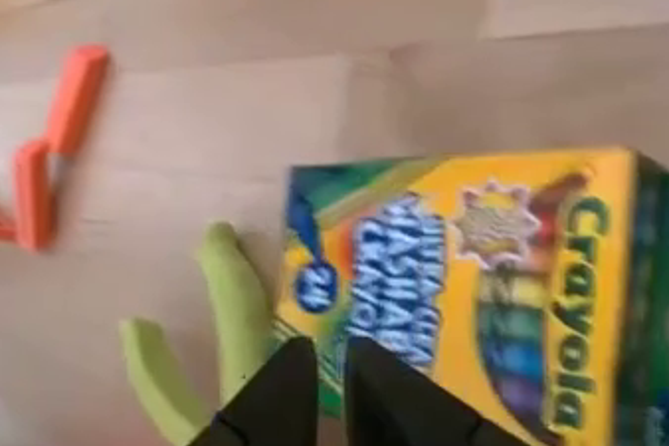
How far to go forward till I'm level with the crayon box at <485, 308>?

~4.5 centimetres

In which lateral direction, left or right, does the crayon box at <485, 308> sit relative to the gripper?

Right

